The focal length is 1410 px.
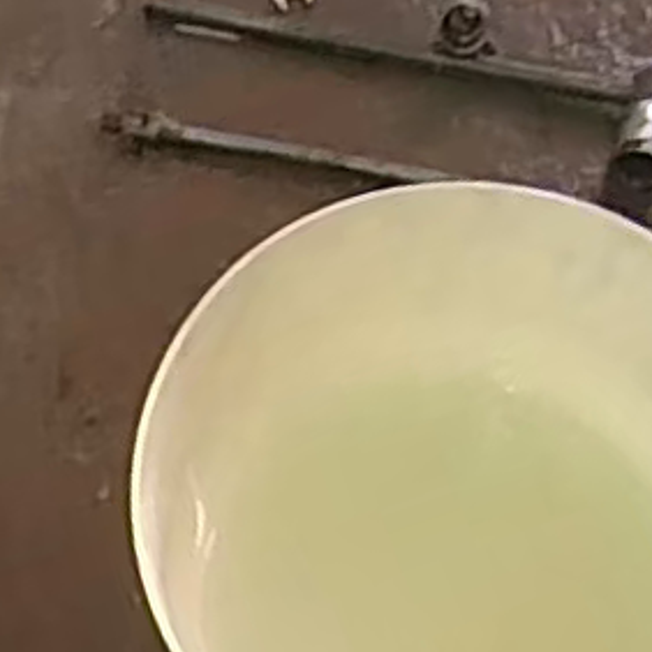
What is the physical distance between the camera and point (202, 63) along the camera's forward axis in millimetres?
1121

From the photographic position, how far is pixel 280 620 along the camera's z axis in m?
0.851

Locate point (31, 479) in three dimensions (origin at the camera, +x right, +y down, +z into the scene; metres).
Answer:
(-0.197, 0.103, 0.941)

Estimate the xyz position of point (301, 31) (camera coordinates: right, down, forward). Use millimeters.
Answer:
(-19, -234, 1112)

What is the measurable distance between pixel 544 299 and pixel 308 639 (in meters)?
0.257

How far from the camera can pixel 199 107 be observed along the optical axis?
112.1 centimetres

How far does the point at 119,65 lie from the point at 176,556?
0.529 m

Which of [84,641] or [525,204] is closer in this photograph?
[525,204]

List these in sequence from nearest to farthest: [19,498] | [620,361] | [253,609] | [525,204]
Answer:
[525,204]
[620,361]
[253,609]
[19,498]

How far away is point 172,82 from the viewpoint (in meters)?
1.120

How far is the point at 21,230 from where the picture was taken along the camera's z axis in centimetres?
104.3

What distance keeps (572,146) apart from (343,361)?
340 millimetres

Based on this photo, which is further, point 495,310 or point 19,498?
point 19,498

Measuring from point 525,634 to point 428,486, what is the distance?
0.103 m

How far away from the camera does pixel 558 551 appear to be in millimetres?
815

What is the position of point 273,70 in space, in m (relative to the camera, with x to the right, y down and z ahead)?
(-0.041, -0.204, 1.119)

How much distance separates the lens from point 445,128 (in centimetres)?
109.0

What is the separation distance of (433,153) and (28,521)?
419 millimetres

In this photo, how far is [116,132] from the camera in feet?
3.492

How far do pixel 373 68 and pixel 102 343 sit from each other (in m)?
0.308

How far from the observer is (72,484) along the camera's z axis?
93.5 centimetres

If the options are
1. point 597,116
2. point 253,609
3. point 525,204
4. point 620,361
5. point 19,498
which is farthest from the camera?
point 597,116

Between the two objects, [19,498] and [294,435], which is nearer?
[294,435]
